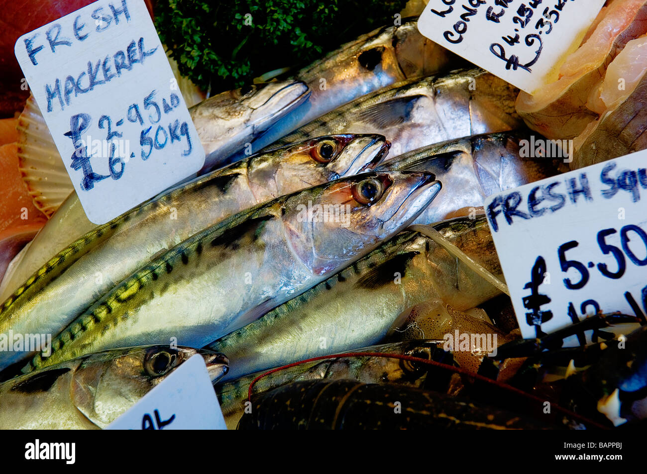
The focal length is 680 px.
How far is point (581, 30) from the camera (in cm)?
40.2
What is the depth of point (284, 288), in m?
0.366
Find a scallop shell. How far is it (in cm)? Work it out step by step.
Pixel: (41, 161)
Opposite edges: (29, 96), (51, 215)
Size in pixels = √((51 − 29)² + (215 − 96)²) = 121 px
Actual size ≈ 8.0 cm
Distance from the camera = focal length × actual size / size in pixels = 680 × 8.0 / 121 = 45.0 cm
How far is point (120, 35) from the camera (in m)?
0.388
